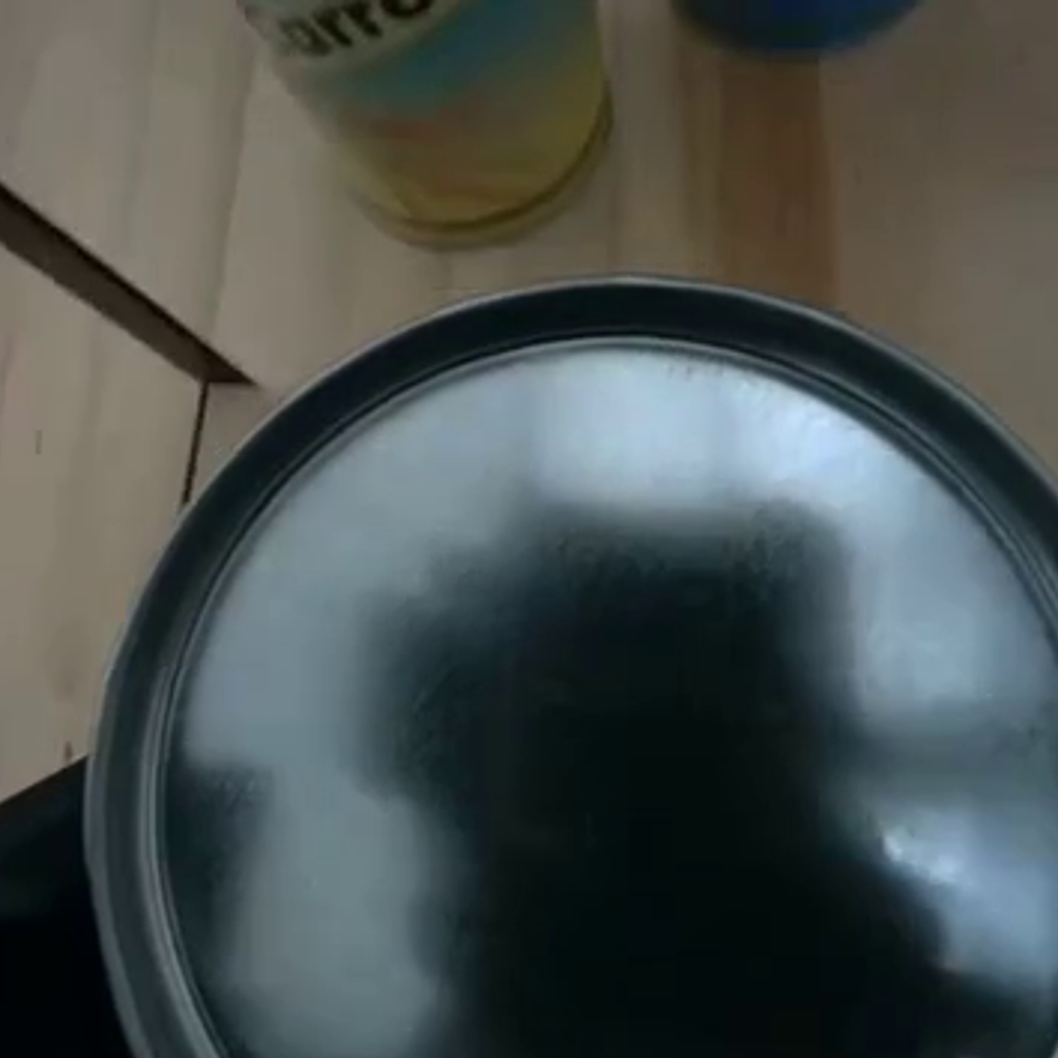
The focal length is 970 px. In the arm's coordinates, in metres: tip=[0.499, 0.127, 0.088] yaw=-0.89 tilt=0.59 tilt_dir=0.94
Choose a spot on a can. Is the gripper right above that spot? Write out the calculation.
Can: pixel (638, 688)
Where the gripper would land: (629, 718)
Error right in the picture ≈ 0.005 m
Error up in the picture ≈ 0.000 m
Picture right, in the arm's axes = (cos(yaw), sin(yaw)) = (cos(-0.89), sin(-0.89)) = (0.629, -0.777)
Picture up, in the arm's axes = (-sin(yaw), cos(yaw)) = (0.777, 0.629)
Move = error right × picture right + error up × picture up = 0.005 × (0.629, -0.777) + 0.000 × (0.777, 0.629) = (0.003, -0.004) m
New position = tip + move = (0.499, 0.127) + (0.003, -0.004) = (0.502, 0.123) m
Distance to move = √(0.003² + (-0.004)²) = 0.005 m
Lined up (within 0.02 m)? 0.005 < 0.02, so yes
